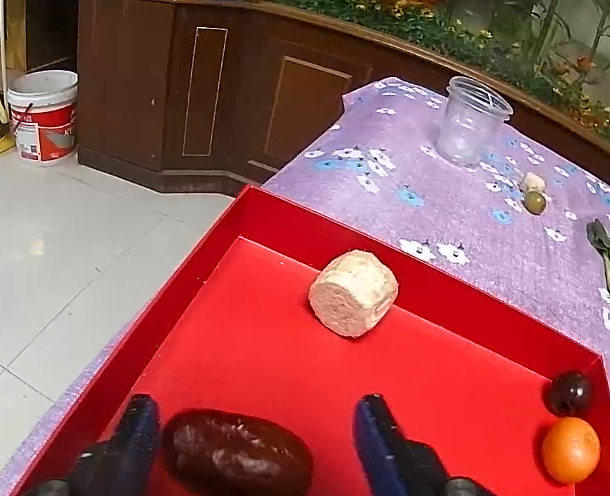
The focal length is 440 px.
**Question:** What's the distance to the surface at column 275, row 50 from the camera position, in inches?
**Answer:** approx. 51.7 inches

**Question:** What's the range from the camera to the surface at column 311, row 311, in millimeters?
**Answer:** approx. 215 millimeters

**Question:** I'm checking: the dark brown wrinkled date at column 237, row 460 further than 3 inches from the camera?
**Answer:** yes

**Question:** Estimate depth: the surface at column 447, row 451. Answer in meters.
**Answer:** approx. 0.178 meters

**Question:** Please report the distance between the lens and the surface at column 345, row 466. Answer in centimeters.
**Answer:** approx. 15.8 centimeters

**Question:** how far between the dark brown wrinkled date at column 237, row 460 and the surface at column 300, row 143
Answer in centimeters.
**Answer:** approx. 140.8 centimeters

